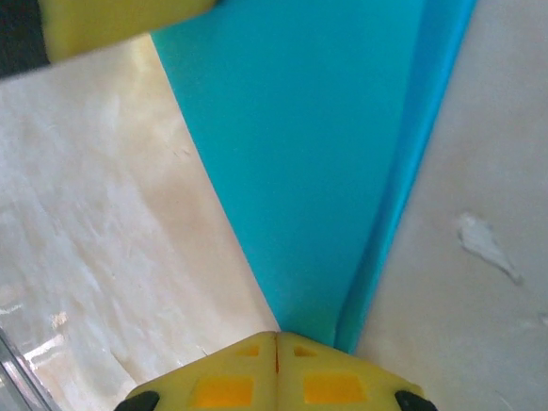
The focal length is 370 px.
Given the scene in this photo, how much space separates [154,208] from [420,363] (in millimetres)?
84

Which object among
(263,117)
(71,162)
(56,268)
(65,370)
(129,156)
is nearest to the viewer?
(263,117)

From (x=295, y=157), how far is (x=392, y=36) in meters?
0.029

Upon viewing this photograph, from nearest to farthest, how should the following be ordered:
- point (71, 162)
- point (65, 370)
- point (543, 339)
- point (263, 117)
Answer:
1. point (543, 339)
2. point (263, 117)
3. point (71, 162)
4. point (65, 370)

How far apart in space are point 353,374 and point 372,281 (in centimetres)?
1.8

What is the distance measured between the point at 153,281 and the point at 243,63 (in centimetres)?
7.8

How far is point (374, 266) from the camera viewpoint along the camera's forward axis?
0.242 ft

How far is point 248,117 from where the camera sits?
0.085 m

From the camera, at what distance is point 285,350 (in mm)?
79

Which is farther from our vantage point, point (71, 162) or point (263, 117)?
point (71, 162)

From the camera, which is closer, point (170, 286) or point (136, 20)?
point (136, 20)

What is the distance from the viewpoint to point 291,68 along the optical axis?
0.076 metres

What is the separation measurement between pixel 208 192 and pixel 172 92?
0.028 meters

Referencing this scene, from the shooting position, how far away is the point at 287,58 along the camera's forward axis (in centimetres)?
7.6

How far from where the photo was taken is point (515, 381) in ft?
0.205

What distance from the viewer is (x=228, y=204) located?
0.313ft

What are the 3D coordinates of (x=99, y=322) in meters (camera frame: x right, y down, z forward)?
(-0.074, 0.050, 0.155)

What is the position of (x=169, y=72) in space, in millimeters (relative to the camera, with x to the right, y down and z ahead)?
(-28, -35, 98)

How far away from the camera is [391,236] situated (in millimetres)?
71

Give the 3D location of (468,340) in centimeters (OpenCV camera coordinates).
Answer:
(3.5, 2.4, 6.6)

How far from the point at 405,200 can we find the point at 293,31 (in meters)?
0.040

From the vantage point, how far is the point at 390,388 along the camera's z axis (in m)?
0.064

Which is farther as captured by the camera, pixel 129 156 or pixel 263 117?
pixel 129 156
